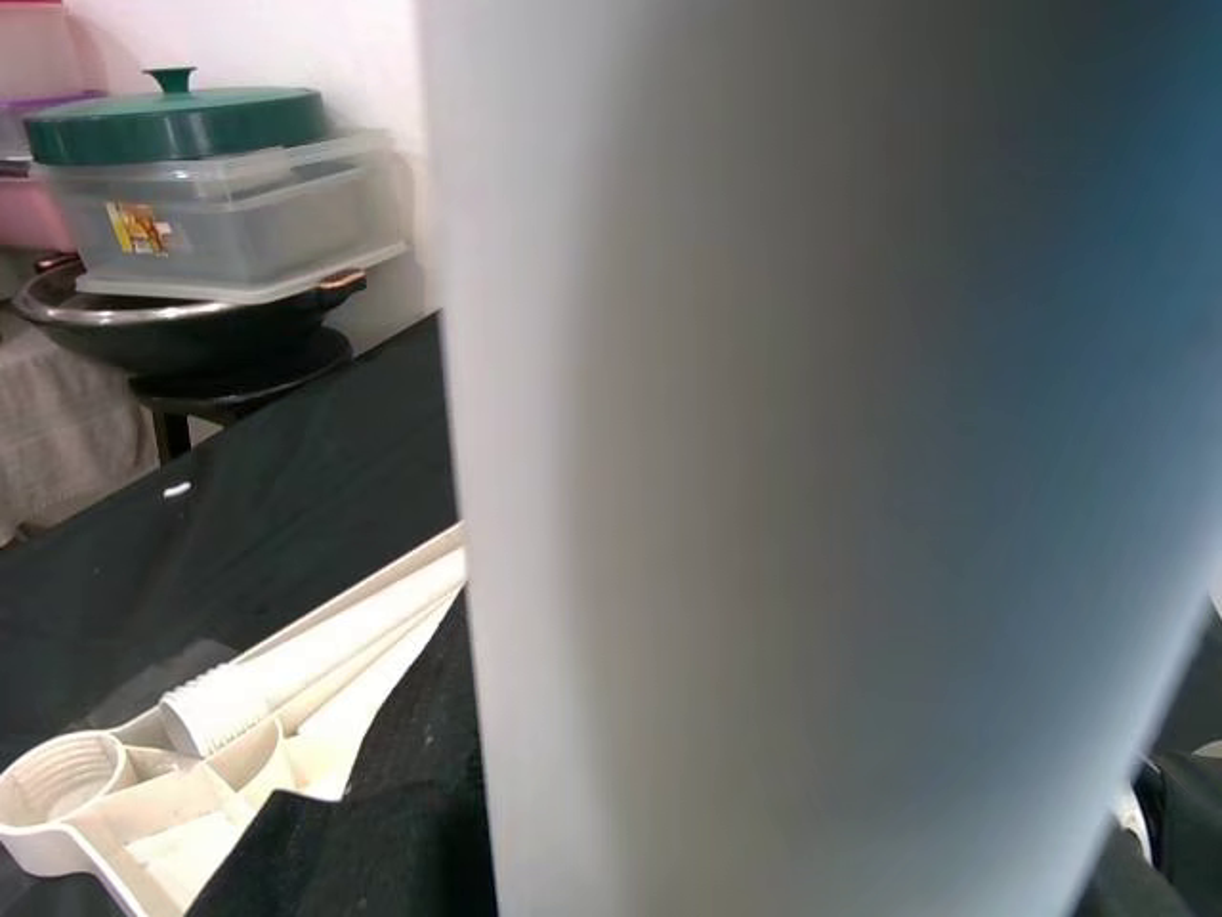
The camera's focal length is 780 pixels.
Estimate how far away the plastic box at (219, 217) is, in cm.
57.6
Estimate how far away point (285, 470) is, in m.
0.648
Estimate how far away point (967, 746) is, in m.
0.061
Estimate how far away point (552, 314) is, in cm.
5.6
